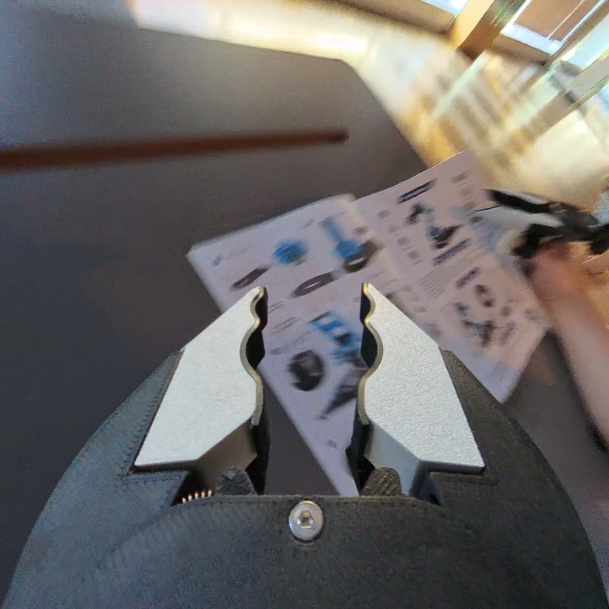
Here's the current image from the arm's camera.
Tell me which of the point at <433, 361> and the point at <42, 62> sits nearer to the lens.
point at <433, 361>
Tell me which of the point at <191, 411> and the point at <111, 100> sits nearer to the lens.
point at <191, 411>
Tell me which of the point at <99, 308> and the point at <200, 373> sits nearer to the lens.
point at <200, 373>
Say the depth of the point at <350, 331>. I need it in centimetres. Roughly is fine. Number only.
27
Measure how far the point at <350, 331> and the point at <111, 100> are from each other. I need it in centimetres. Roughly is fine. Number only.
30
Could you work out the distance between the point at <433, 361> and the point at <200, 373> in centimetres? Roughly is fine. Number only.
7
